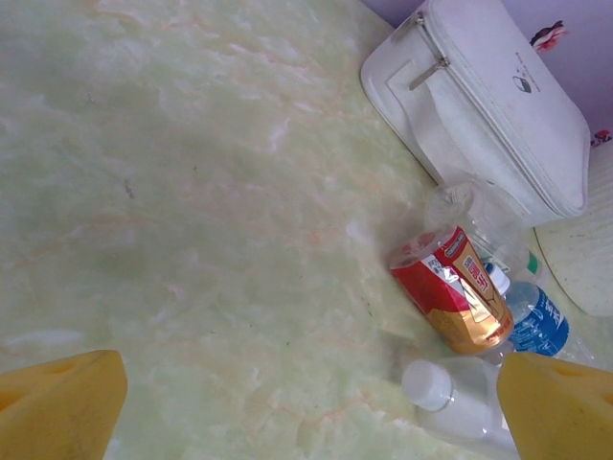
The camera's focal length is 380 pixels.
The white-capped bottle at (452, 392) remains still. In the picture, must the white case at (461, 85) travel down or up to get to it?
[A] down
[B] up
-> [A] down
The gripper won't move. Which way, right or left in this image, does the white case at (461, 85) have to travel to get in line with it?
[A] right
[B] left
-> [B] left
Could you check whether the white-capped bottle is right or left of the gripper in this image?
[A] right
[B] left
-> [A] right
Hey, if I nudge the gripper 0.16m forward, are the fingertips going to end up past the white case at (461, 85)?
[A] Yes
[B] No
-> [B] No
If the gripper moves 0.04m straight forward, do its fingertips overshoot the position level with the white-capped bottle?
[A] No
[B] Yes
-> [A] No
